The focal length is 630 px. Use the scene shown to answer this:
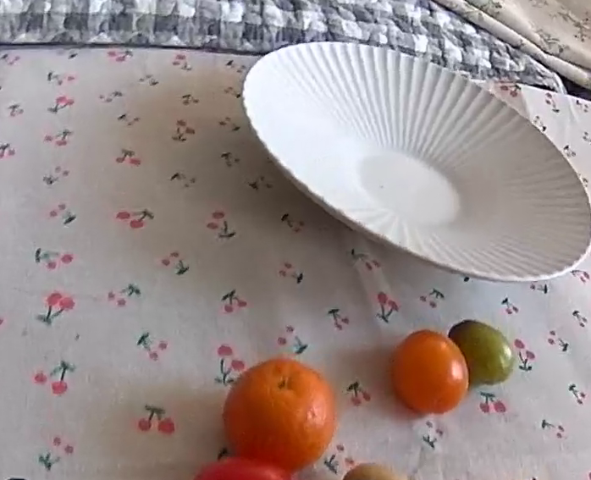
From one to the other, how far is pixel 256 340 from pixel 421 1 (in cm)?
37.5

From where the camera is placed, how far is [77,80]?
1.246 ft

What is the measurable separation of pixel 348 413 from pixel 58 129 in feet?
0.738

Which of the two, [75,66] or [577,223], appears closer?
[577,223]

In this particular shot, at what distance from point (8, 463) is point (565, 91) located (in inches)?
21.47

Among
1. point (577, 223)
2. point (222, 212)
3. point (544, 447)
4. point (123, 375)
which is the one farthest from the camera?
point (577, 223)

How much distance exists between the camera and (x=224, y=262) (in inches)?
11.60

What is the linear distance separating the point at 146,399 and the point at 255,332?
5.8cm

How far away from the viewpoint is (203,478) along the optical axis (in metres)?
0.195

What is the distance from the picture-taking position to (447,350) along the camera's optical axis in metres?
0.260

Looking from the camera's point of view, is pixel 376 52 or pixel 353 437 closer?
pixel 353 437

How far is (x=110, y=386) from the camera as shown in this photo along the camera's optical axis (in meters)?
0.233

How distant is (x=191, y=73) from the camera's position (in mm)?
411

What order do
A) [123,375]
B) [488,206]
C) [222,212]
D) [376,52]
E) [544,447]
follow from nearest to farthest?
1. [123,375]
2. [544,447]
3. [222,212]
4. [488,206]
5. [376,52]

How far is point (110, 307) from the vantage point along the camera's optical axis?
26.2cm

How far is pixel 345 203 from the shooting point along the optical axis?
313 mm

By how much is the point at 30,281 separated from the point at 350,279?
0.151 metres

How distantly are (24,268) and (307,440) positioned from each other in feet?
0.485

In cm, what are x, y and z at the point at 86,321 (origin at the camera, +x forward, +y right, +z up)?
(25.3, -8.7, -3.3)

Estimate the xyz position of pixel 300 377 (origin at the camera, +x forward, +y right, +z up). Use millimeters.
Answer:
(221, 2, -48)

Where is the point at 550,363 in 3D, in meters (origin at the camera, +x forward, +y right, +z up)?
(0.307, 0.135, -0.059)

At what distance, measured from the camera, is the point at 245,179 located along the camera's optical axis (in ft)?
1.125

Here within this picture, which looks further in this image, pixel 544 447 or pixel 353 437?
pixel 544 447
